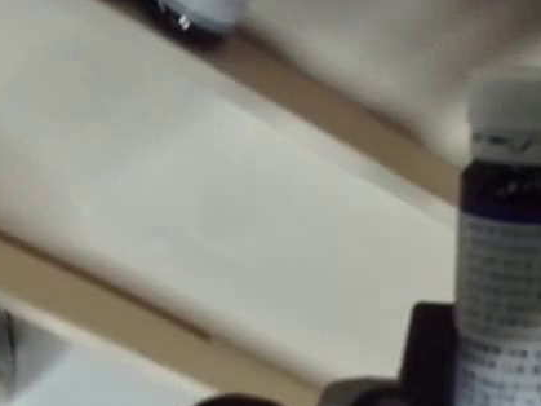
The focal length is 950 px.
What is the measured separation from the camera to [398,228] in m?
0.28

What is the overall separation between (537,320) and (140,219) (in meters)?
0.16

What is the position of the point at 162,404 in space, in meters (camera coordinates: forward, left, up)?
(0.316, 0.036, -0.067)

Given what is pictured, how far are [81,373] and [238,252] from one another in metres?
0.07

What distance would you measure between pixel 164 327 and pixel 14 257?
0.05 metres

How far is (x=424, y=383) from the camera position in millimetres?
137

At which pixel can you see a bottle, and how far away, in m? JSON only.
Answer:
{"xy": [524, 309], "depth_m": 0.148}

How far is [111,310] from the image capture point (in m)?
0.29

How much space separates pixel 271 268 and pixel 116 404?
0.07 metres

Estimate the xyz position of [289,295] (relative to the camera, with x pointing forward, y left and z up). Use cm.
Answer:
(29.7, -0.6, -2.9)

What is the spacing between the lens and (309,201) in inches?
11.13

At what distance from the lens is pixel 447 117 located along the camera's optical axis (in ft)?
0.88

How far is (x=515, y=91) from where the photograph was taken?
0.481ft

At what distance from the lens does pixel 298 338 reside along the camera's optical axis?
30.4cm

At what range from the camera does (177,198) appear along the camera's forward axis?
0.28 metres
